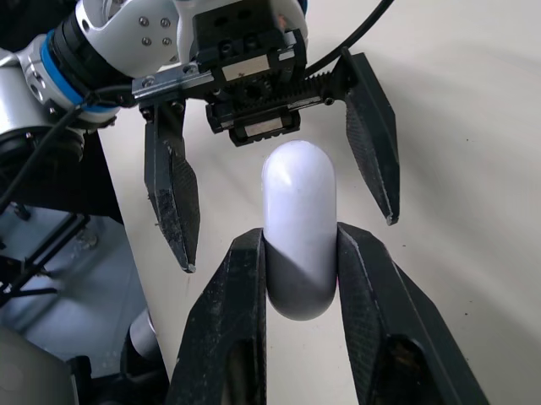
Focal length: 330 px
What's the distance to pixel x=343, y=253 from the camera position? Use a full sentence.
Looking through the camera, pixel x=343, y=253 is about 8.5 cm away.
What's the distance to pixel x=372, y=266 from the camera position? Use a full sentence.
Looking through the camera, pixel x=372, y=266 is about 7.1 cm away.
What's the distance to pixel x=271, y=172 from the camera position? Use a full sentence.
Looking through the camera, pixel x=271, y=172 is about 8.8 cm away.
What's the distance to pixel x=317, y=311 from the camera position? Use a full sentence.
Looking through the camera, pixel x=317, y=311 is about 8.8 cm away.
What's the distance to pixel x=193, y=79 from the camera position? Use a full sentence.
Looking through the camera, pixel x=193, y=79 is about 13.2 cm away.
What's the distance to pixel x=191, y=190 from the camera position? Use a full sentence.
Looking through the camera, pixel x=191, y=190 is about 14.5 cm away.
